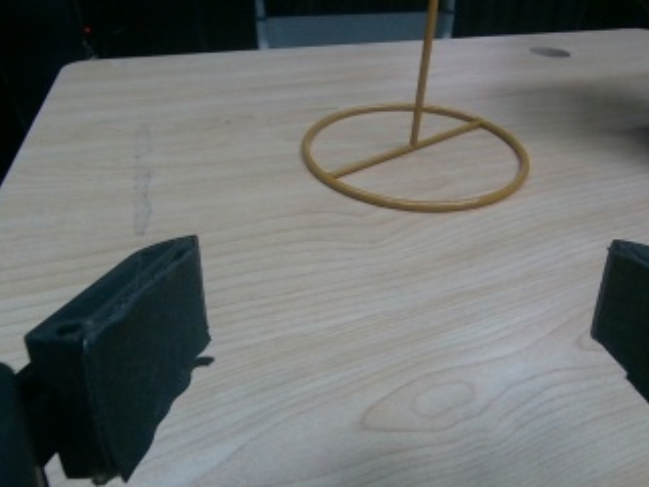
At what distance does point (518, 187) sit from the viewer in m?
0.273

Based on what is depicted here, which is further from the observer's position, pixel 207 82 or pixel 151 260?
pixel 207 82

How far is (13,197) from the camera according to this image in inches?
10.73

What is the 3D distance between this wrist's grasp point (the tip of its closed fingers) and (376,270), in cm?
10.2

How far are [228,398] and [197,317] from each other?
0.272 feet

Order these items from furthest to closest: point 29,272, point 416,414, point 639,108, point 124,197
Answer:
1. point 639,108
2. point 124,197
3. point 29,272
4. point 416,414

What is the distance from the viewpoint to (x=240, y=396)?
0.162m

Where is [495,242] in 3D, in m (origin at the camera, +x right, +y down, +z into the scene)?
(0.093, -0.001, 0.231)

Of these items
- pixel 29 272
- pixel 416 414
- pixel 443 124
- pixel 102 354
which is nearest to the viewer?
pixel 102 354

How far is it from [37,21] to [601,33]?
51.56 inches

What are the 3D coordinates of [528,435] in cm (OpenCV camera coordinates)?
(7.0, 6.6, 14.6)

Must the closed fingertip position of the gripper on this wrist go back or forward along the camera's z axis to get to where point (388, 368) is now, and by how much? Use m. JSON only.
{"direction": "forward", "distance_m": 0.057}

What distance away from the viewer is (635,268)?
0.261 ft

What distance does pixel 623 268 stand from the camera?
8.3cm

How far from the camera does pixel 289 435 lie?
5.90 inches

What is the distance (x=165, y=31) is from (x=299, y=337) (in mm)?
1776

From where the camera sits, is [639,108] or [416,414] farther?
[639,108]

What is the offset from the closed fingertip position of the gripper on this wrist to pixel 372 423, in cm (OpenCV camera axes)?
(-0.2, 5.5, 4.0)

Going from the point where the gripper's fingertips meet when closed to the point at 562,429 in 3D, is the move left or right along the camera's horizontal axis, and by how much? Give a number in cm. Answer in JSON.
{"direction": "right", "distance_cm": 6.5}

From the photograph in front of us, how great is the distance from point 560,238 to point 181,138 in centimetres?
26.7

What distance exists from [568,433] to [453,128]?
25.6cm

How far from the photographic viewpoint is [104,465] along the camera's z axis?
0.215 feet

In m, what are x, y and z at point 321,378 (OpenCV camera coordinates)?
(-0.001, 0.051, 0.167)

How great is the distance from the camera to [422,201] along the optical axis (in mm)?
258

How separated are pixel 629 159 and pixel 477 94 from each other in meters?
0.155

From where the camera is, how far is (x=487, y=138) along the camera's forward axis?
1.090 feet

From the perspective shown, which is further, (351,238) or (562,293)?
(351,238)
